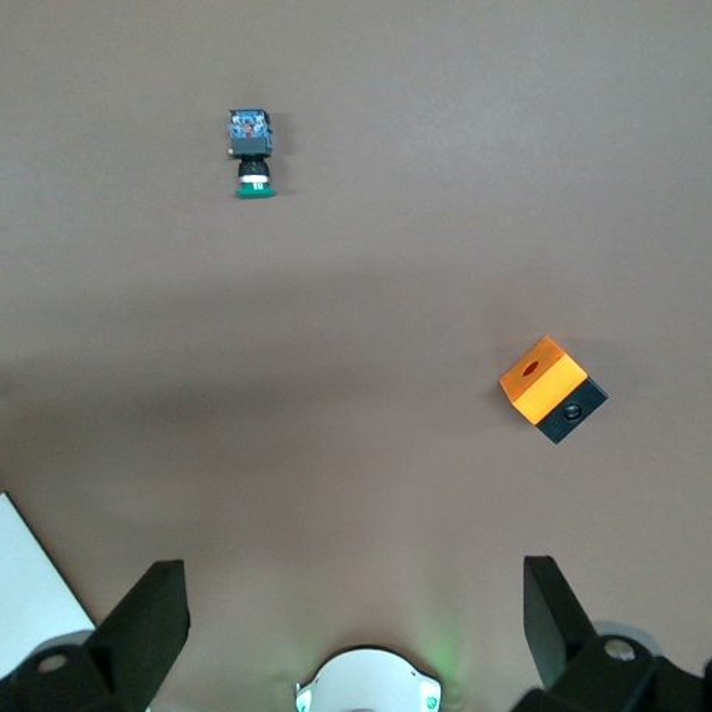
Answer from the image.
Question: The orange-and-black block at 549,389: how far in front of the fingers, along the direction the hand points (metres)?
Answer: 0.394 m in the pointing direction.

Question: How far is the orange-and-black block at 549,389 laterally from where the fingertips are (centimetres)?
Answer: Probably 16.6 cm to the right.

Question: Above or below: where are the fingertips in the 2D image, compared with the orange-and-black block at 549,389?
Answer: The fingertips appear below the orange-and-black block at 549,389 in the 2D image.

